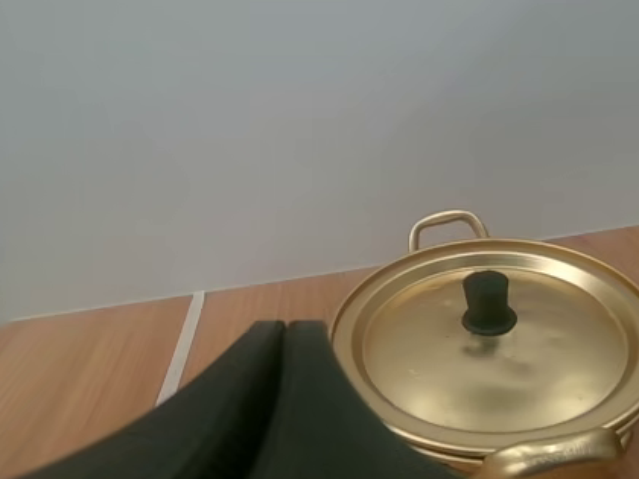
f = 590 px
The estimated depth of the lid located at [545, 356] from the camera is 27.7 cm.
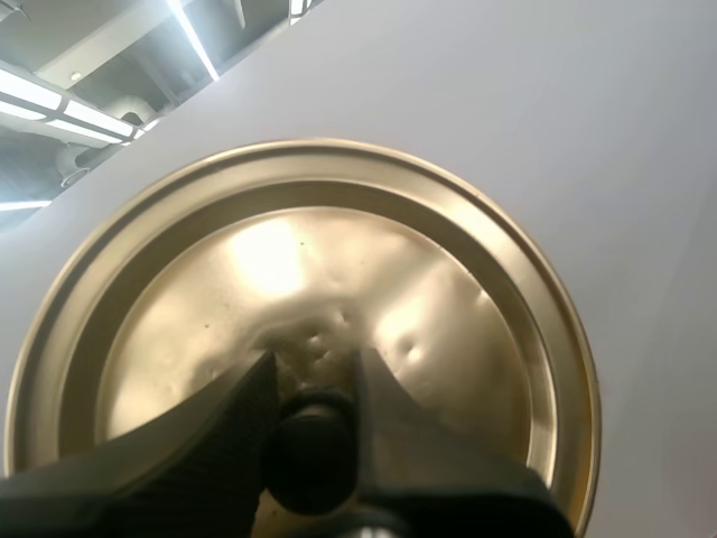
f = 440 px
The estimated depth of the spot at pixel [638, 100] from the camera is 43.7 cm.
